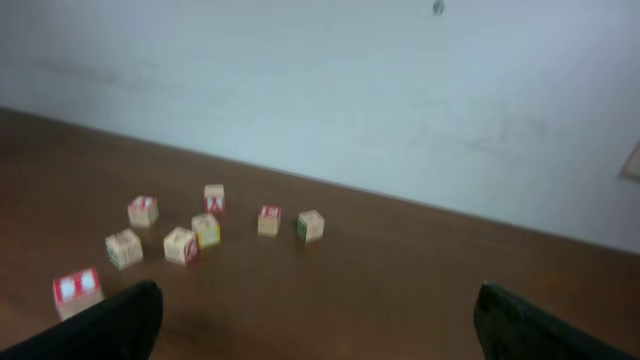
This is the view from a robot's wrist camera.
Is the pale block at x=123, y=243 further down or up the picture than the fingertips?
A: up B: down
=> A: up
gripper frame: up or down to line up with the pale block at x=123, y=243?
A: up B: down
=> B: down
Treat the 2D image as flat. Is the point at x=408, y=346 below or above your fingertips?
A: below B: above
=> A: below
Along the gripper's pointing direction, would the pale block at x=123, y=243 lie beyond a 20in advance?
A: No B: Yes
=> A: No
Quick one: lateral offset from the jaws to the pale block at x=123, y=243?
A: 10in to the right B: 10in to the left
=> B: 10in to the left
